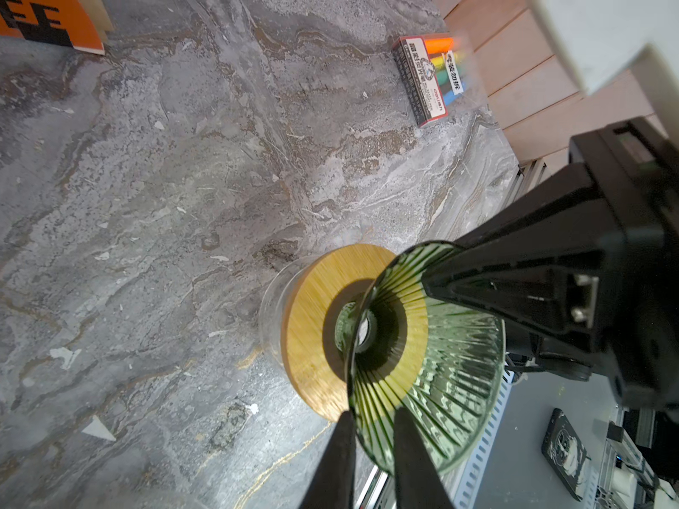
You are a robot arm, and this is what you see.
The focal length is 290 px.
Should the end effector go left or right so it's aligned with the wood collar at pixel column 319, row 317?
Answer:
left
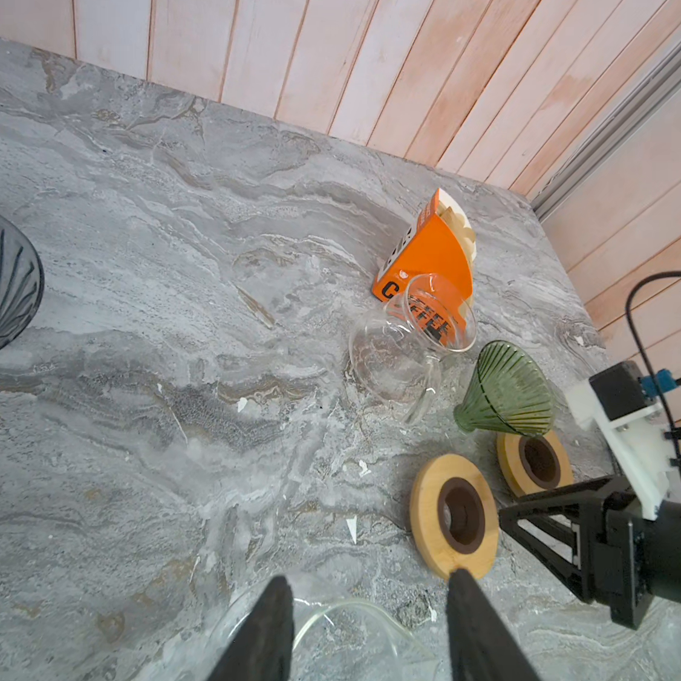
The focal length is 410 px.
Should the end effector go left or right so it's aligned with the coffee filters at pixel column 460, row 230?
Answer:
right
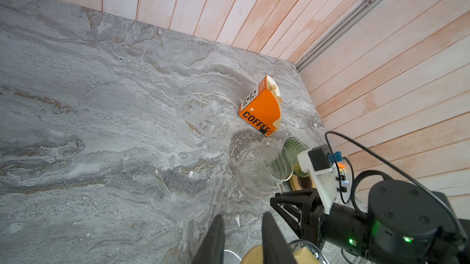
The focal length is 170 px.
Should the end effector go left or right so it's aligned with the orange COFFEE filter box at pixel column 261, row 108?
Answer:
right
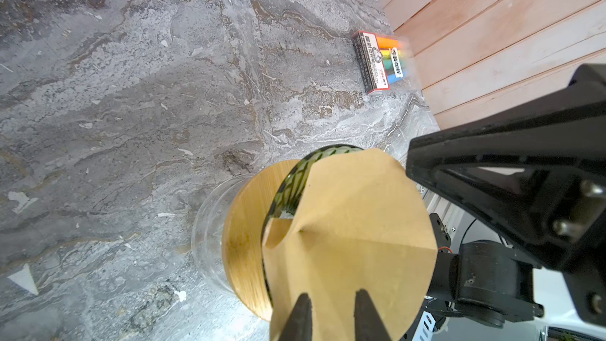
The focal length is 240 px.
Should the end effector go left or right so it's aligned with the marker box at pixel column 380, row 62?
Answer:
right
